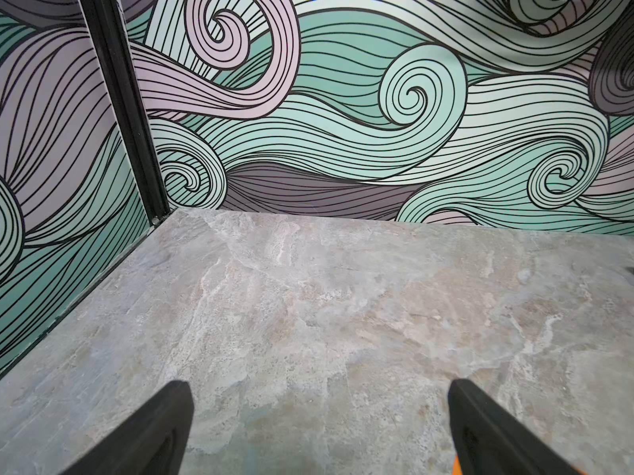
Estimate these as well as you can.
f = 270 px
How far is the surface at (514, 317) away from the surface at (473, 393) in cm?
roughly 28.3 cm
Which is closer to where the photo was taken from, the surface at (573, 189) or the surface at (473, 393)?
the surface at (473, 393)
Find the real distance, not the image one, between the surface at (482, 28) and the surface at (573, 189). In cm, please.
roughly 32.0 cm
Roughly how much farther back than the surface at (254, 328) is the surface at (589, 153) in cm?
roughly 17.3 cm
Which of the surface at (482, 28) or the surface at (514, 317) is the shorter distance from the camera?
the surface at (514, 317)
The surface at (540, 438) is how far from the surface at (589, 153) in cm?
roughly 48.0 cm
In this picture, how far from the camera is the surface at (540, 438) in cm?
roughly 20.0 cm
